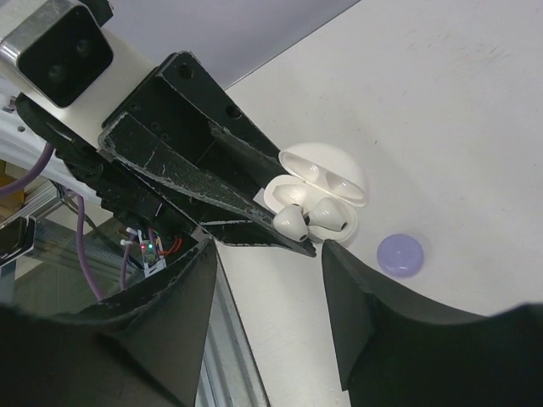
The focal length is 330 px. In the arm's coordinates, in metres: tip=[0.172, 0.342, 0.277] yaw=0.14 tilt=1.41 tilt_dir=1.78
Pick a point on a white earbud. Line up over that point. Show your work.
White earbud: at (289, 222)
Where the gripper would land: (363, 329)
Gap right in the picture ~ 0.009 m, after correcting for the viewing angle (in raw pixels, the point is left of the landing spot)
Gap up in the picture ~ 0.009 m
Picture right, in the arm's axes = (cos(yaw), sin(yaw)) = (cos(0.14), sin(0.14)) = (0.990, 0.140)
Picture up, in the arm's axes = (-sin(yaw), cos(yaw)) = (-0.140, 0.990)
Move = gap right * picture right + gap up * picture up = 0.009 * (0.990, 0.140) + 0.009 * (-0.140, 0.990) = (0.008, 0.010) m
Goal = tip + move = (0.172, 0.342) + (0.008, 0.010) = (0.180, 0.352) m
Length of the move = sqrt(0.008**2 + 0.010**2) = 0.013 m
Lined up before moving (within 0.02 m)? 0.013 < 0.02, so yes
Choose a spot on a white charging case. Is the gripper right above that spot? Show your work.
White charging case: at (323, 171)
Where the gripper would land: (363, 329)
Gap right in the picture ~ 0.029 m, after correcting for the viewing angle (in raw pixels, the point is left of the landing spot)
Gap up in the picture ~ 0.026 m
Picture right, in the arm's axes = (cos(yaw), sin(yaw)) = (cos(0.14), sin(0.14)) = (0.990, 0.140)
Picture up, in the arm's axes = (-sin(yaw), cos(yaw)) = (-0.140, 0.990)
Move = gap right * picture right + gap up * picture up = 0.029 * (0.990, 0.140) + 0.026 * (-0.140, 0.990) = (0.025, 0.030) m
Goal = tip + move = (0.172, 0.342) + (0.025, 0.030) = (0.197, 0.372) m
Length of the move = sqrt(0.025**2 + 0.030**2) = 0.039 m
Lined up (within 0.02 m)? 0.039 >= 0.02, so no
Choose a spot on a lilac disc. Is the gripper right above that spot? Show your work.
Lilac disc: at (400, 254)
Where the gripper would land: (363, 329)
Gap right in the picture ~ 0.052 m
Gap up in the picture ~ 0.071 m
Picture right, in the arm's axes = (cos(yaw), sin(yaw)) = (cos(0.14), sin(0.14)) = (0.990, 0.140)
Picture up, in the arm's axes = (-sin(yaw), cos(yaw)) = (-0.140, 0.990)
Move = gap right * picture right + gap up * picture up = 0.052 * (0.990, 0.140) + 0.071 * (-0.140, 0.990) = (0.042, 0.078) m
Goal = tip + move = (0.172, 0.342) + (0.042, 0.078) = (0.214, 0.420) m
Length of the move = sqrt(0.042**2 + 0.078**2) = 0.089 m
Lined up (within 0.02 m)? 0.089 >= 0.02, so no
